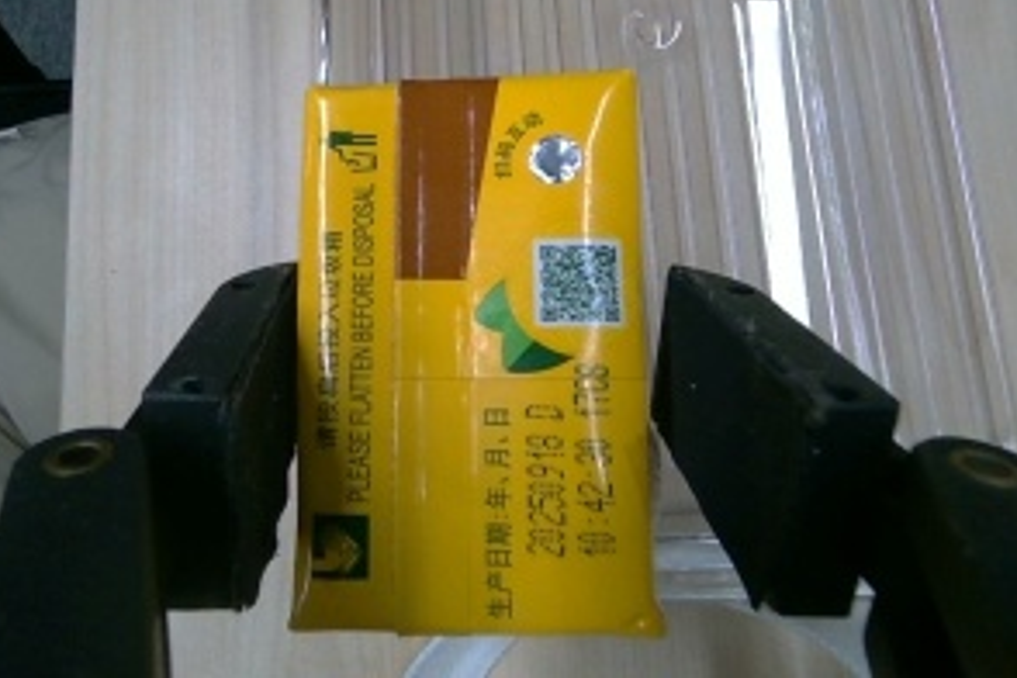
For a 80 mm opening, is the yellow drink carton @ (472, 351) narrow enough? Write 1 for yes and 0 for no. 1
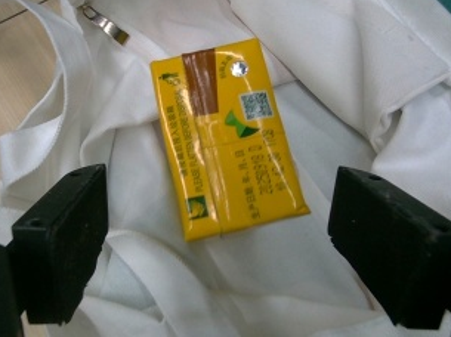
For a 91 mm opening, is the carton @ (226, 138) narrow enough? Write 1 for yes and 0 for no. 1
